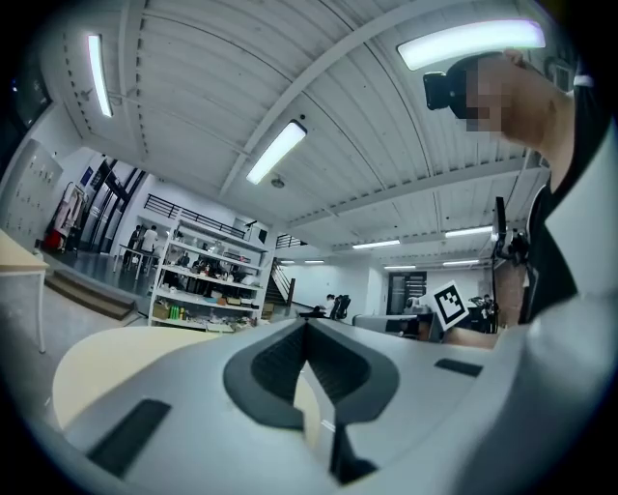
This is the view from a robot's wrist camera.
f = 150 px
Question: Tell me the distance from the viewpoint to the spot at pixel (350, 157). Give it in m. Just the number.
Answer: 1.736

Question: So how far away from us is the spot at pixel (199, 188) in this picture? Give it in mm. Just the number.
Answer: 2601

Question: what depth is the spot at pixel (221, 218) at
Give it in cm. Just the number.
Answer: 775.2

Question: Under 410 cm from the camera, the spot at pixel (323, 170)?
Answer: yep

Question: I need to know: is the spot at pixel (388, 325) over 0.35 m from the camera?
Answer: nope

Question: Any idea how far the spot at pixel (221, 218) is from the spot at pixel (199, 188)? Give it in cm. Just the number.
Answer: 582.3

